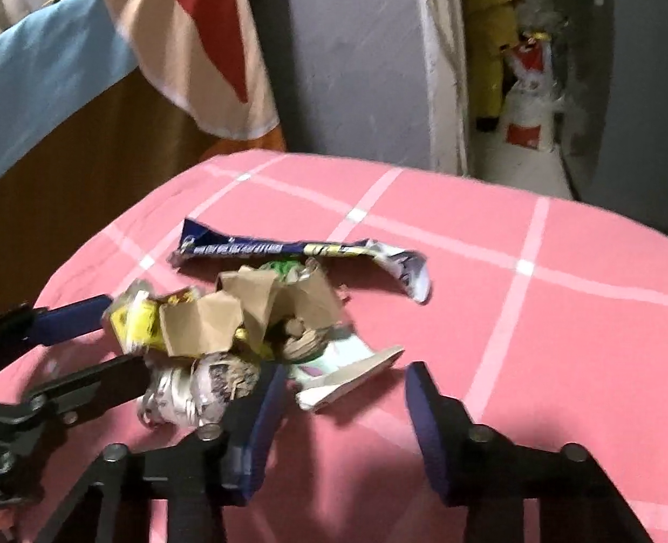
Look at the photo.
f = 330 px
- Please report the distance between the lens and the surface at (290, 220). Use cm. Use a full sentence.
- The z-distance from the camera to the surface at (290, 220) is 21.1 cm.
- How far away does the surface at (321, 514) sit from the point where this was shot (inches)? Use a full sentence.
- Looking through the camera, the surface at (321, 514) is about 3.7 in away.
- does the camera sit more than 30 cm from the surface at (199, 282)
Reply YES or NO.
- NO
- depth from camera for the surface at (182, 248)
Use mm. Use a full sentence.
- The camera is separated from the surface at (182, 248) by 167 mm.
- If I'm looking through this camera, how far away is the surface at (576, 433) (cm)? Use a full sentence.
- The camera sees the surface at (576, 433) at a depth of 8.9 cm.
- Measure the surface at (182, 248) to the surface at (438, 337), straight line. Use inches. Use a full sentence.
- Measured in 3D, the distance from the surface at (182, 248) to the surface at (438, 337) is 5.4 in.
